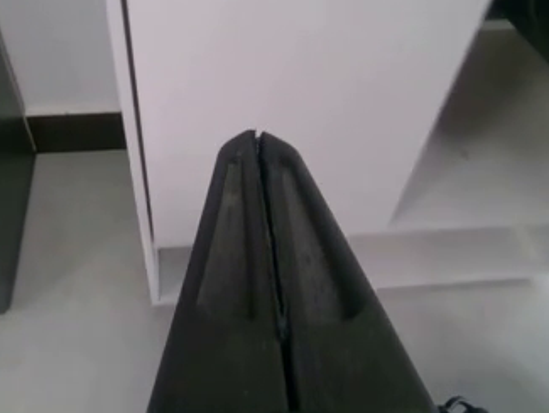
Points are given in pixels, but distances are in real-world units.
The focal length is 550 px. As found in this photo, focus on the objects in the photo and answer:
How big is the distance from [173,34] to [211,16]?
0.065ft

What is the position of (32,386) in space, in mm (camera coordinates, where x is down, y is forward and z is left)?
(136, 404, 183)

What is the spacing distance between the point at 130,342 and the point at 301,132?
0.233 metres

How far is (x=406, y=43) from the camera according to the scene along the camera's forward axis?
0.900 feet

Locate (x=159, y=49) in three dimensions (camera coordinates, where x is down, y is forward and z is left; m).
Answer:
(-0.073, 0.250, 0.054)

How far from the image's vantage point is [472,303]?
0.498 m

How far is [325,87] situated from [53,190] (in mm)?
340

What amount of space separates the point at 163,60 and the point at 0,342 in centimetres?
29.4

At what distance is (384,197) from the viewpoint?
376mm

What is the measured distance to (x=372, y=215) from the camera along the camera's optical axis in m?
0.392

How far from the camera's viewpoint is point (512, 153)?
463mm

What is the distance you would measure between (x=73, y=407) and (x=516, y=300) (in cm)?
37.7

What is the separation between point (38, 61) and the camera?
0.462m

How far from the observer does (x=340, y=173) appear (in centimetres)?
34.8

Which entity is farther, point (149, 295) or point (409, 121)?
point (149, 295)

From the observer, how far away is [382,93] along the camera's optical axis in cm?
29.9

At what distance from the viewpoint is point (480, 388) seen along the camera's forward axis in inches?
17.99

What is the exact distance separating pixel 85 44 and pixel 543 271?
17.31 inches

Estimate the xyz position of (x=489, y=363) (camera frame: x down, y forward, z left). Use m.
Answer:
(0.125, 0.471, -0.170)

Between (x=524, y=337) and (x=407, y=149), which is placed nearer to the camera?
(x=407, y=149)

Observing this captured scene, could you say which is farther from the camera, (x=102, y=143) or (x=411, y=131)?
(x=102, y=143)
